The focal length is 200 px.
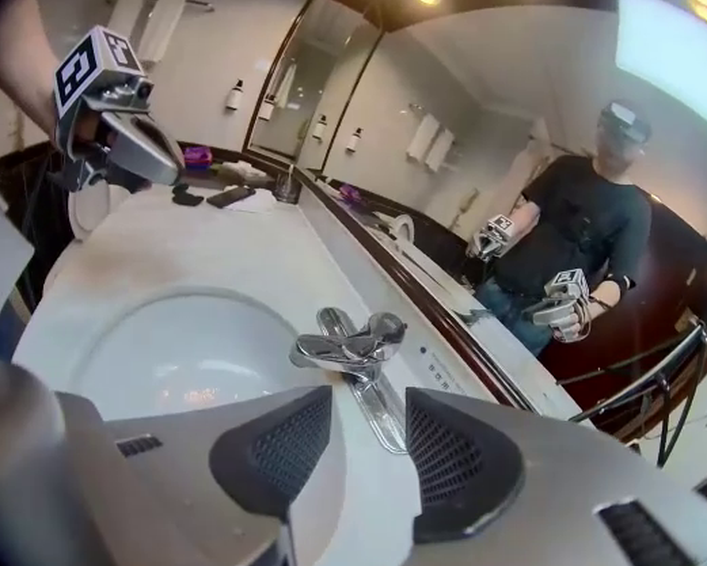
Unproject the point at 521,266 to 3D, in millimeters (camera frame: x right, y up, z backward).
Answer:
(654, 67, -640)

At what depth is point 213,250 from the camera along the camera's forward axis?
1.308 ft

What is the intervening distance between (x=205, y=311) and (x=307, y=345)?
210mm

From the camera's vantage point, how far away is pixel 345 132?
3.725ft

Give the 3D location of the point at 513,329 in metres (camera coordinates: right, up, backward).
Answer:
(0.646, -0.188, -0.668)

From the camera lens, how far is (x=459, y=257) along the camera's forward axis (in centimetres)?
164.2

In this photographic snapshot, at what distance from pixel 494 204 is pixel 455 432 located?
1.807m

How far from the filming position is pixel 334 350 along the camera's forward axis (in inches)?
8.67

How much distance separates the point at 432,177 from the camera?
1558mm

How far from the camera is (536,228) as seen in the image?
23.74 inches

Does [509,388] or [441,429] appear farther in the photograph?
[509,388]

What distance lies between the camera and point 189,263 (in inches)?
13.33

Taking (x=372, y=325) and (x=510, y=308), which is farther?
(x=510, y=308)

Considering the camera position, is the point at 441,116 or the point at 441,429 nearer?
the point at 441,429

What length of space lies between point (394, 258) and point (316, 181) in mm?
528

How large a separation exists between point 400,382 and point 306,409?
260 mm

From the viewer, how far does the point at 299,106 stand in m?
1.036
